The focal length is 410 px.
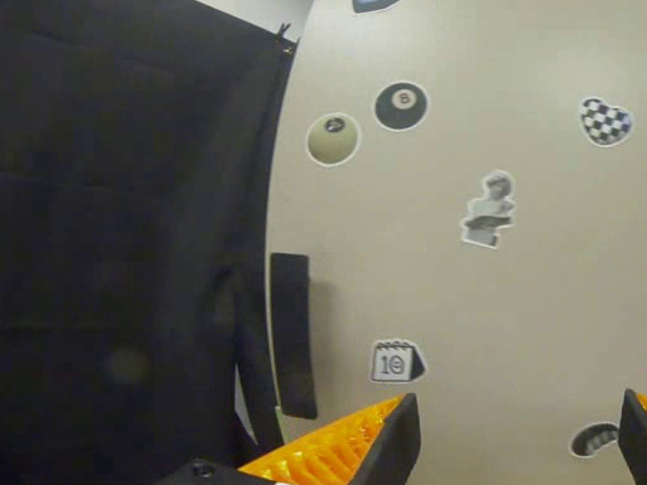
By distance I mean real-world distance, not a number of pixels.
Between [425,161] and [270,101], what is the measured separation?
45.90 inches

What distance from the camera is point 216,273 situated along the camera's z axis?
1.260m

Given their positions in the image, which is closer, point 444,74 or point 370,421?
point 370,421

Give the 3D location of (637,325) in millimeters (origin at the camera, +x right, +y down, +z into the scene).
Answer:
(238, 81, 249)

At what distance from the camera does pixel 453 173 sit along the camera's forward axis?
0.306 metres

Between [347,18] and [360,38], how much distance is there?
3.5 centimetres

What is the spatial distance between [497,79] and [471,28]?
0.067 meters

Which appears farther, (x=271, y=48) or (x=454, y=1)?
(x=271, y=48)

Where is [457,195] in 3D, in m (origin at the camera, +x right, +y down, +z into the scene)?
(0.102, -0.042, 0.305)

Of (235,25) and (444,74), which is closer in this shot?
(444,74)

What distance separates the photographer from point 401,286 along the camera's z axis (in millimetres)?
319

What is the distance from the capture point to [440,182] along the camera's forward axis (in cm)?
30.9

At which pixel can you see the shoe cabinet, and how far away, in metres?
[484,273], 0.296 metres

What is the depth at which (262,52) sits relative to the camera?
51.28 inches

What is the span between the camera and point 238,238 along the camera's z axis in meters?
1.309

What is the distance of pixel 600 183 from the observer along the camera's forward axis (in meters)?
0.263

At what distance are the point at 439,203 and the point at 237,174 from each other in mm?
1075

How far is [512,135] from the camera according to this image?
29.0 centimetres
